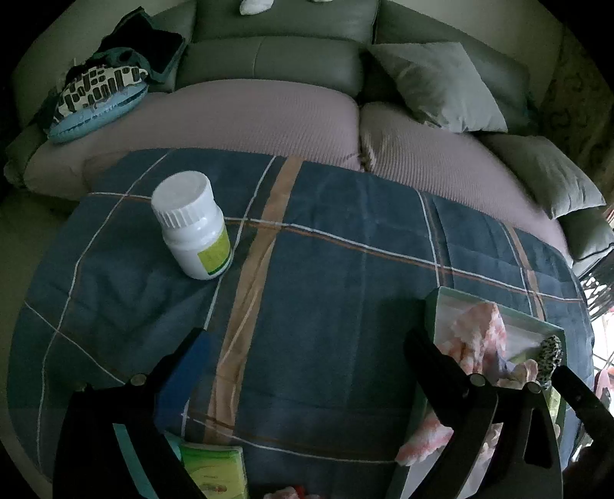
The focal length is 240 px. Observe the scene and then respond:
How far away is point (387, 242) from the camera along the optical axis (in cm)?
26.6

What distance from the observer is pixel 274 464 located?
13.7cm

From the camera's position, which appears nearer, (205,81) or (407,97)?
(407,97)

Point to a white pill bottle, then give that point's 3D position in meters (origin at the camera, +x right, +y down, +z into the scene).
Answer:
[192, 226], at (-0.087, -0.029, 0.164)

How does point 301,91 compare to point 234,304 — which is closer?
point 234,304

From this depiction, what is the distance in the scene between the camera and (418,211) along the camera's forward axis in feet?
1.001

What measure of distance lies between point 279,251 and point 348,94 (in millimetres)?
773

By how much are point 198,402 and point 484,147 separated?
2.932ft

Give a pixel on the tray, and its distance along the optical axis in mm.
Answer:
[434,307], 197 mm

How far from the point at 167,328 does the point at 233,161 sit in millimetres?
263

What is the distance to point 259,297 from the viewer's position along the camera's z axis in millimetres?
216

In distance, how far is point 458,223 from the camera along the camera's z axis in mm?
306

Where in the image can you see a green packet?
[215,472]

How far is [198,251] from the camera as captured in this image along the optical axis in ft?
0.599

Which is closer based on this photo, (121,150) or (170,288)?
(170,288)

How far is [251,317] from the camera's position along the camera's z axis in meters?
0.205

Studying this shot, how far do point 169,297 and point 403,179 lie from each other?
0.404 metres

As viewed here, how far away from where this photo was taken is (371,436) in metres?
0.156

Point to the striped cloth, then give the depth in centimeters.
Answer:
(476,338), 17.4 centimeters

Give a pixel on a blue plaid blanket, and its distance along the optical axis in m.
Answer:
(326, 268), 0.238 m

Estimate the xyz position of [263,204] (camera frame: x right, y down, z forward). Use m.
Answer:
(-0.051, -0.073, 0.277)

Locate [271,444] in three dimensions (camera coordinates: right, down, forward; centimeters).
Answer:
(-2.7, 14.5, 14.7)
